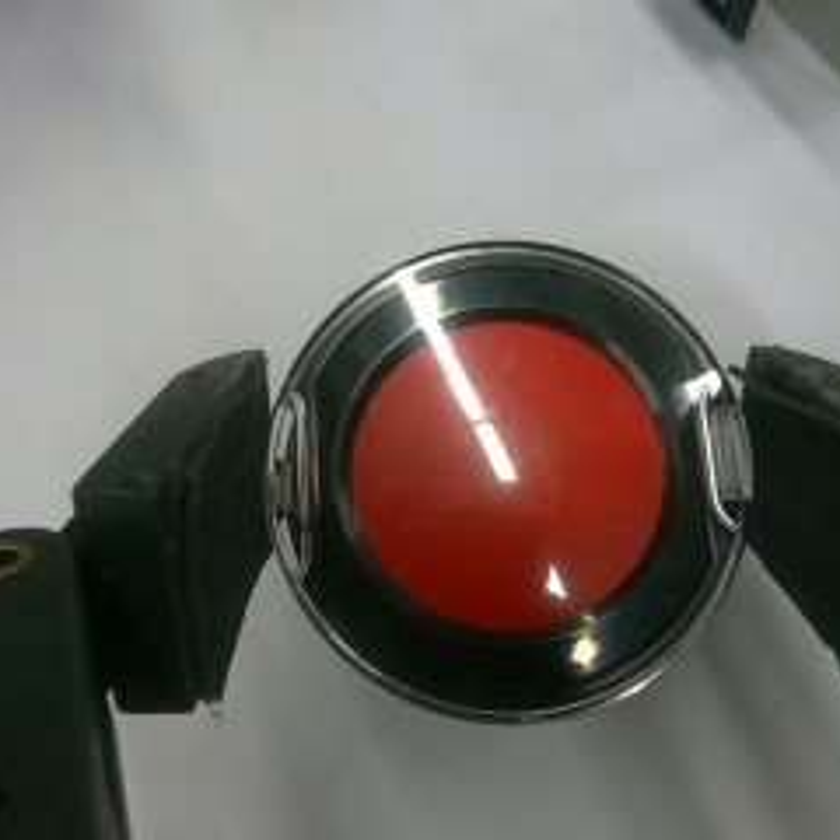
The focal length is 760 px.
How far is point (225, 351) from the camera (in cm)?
15.7
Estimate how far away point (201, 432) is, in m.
0.077
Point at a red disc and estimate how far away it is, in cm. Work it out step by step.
Position in the image: (505, 481)
Edge pixels: (351, 476), (663, 476)
Size in pixels = 663 − 351 = 312 px
Actual size ≈ 3.5 cm
Depth = focal length × actual size ÷ size in pixels = 760 × 3.5 ÷ 312 = 8.5 cm
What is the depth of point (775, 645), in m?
0.114
